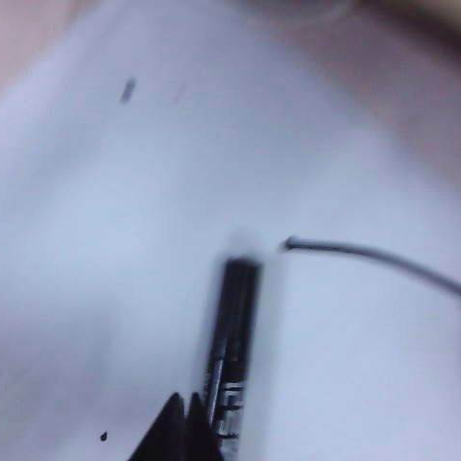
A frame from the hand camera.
How far across, left or right, is the black marker seen at [229, 357] from the jaws (millimeters)?
Right by 8 millimeters
Need depth of the black marker seen at [229, 357] from the camera. Use millimeters.
~170 millimeters
